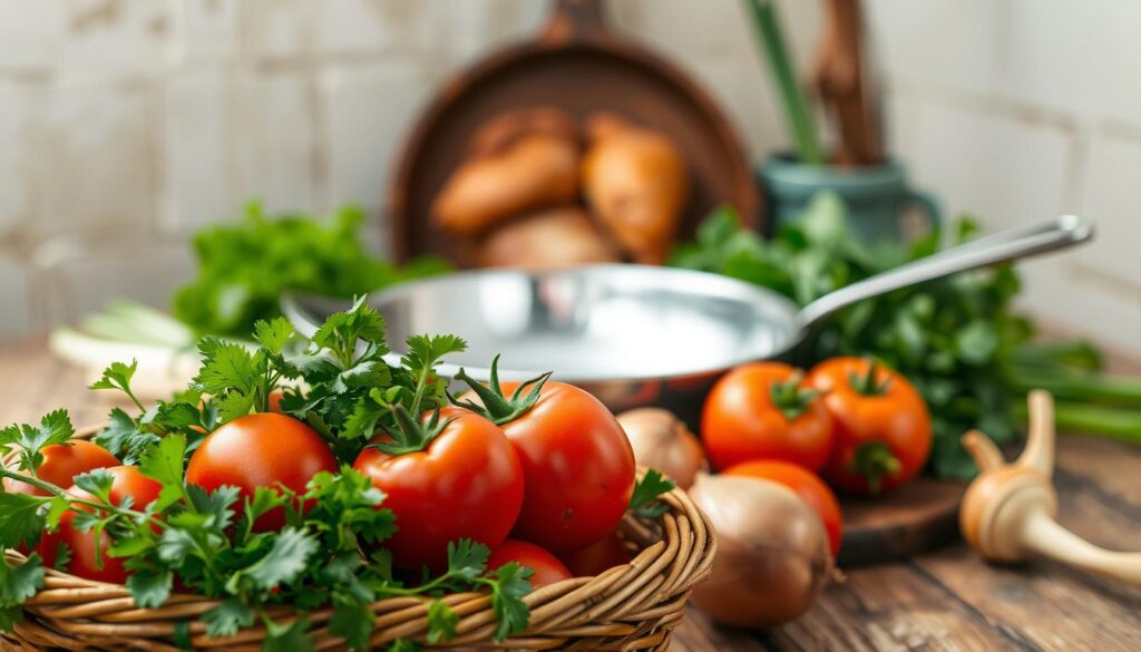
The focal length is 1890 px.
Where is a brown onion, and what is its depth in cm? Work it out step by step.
Pixel: (760, 552)
Edges: (743, 477), (777, 623)
Size in the image = sqrt((777 - 743)^2 + (623 - 477)^2) = 150 px
Actual size ≈ 6.5 cm
Distance from the camera = focal length * actual size / size in the image = 1890 * 6.5 / 150 = 81.9 cm
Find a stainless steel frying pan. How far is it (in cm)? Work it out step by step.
Pixel: (642, 319)
Edges: (299, 330), (1092, 233)
Size in the image = sqrt((1092 - 299)^2 + (330 - 233)^2) = 799 px
Actual size ≈ 46.0 cm
Distance from the camera = focal length * actual size / size in the image = 1890 * 46.0 / 799 = 108.8 cm
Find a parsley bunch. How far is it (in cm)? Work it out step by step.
Pixel: (920, 327)
Edges: (705, 221), (1140, 436)
Size in the image = sqrt((1140 - 705)^2 + (436 - 221)^2) = 485 px
Actual size ≈ 27.0 cm
Distance from the camera = focal length * actual size / size in the image = 1890 * 27.0 / 485 = 105.2 cm
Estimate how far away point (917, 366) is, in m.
1.02
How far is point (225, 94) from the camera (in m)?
1.31
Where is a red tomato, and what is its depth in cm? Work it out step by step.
Pixel: (448, 490)
Edges: (384, 543), (510, 447)
Size in the image = sqrt((510 - 384)^2 + (543 - 447)^2) = 158 px
Actual size ≈ 5.9 cm
Distance from the camera = focal length * actual size / size in the image = 1890 * 5.9 / 158 = 70.6 cm
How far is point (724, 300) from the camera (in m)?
1.09
